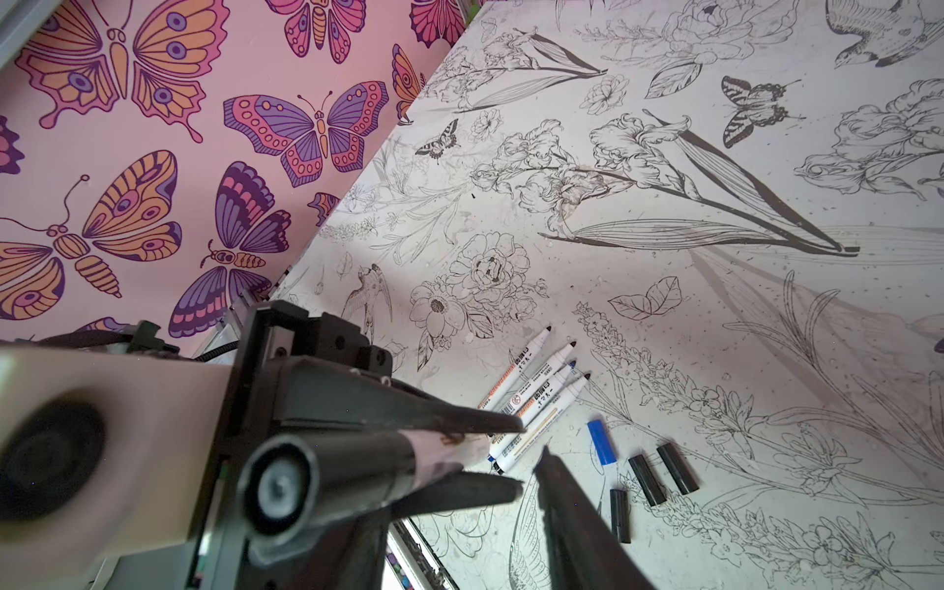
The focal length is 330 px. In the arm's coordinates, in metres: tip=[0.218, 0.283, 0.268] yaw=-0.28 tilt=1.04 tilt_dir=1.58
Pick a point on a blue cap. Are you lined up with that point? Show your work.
Blue cap: at (601, 442)
Spot straight below the gripper: (465, 477)
Offset right in the picture ≈ 0.020 m
Offset up in the picture ≈ 0.028 m
Picture right, in the arm's axes = (cos(yaw), sin(yaw)) = (cos(-0.28), sin(-0.28)) = (0.961, -0.276)
Picture up, in the arm's axes = (-sin(yaw), cos(yaw)) = (0.276, 0.961)
Move = offset right * picture right + offset up * picture up = 0.020 * (0.961, -0.276) + 0.028 * (0.276, 0.961) = (0.027, 0.021) m
Target = tip + move = (0.218, 0.283) + (0.027, 0.021) = (0.245, 0.304) m
Distance to move = sqrt(0.027^2 + 0.021^2) = 0.034 m
Lined up (within 0.02 m)? 0.034 >= 0.02, so no
